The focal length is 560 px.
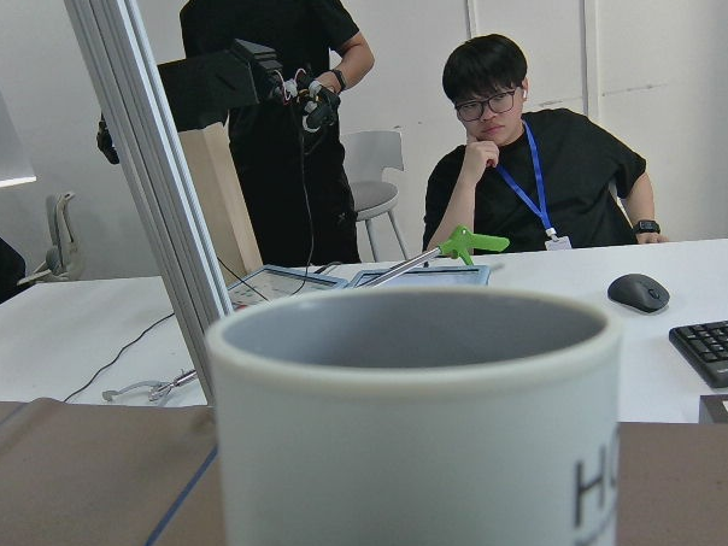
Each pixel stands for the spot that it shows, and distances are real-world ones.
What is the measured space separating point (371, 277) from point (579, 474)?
1117mm

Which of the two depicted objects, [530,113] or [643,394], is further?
[530,113]

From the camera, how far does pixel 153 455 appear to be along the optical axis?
0.688 metres

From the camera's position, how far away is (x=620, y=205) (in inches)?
60.44

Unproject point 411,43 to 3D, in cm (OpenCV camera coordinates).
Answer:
(19.6, -94.4, 228.8)

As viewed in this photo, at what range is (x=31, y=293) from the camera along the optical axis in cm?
169.9

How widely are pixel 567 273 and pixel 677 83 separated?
1456 mm

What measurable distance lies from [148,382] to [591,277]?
87.3 cm

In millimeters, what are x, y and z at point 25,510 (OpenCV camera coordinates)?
(-391, 275, 643)

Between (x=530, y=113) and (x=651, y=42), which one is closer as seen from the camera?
(x=530, y=113)

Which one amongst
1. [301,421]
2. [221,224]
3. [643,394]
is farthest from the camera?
[221,224]

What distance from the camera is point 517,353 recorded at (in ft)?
0.472

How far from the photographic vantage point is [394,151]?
6.782ft

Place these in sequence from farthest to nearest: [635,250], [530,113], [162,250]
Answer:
1. [530,113]
2. [635,250]
3. [162,250]

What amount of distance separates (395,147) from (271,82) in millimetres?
906

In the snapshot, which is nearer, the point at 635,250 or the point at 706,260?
the point at 706,260

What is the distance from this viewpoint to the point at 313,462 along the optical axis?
93mm

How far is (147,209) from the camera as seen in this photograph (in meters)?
0.595

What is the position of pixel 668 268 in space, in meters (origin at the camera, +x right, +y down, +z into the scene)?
(0.579, -0.009, 1.061)

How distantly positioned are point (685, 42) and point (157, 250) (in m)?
2.179

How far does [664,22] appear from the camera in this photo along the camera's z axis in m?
2.038

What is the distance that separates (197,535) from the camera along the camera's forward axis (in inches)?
21.97
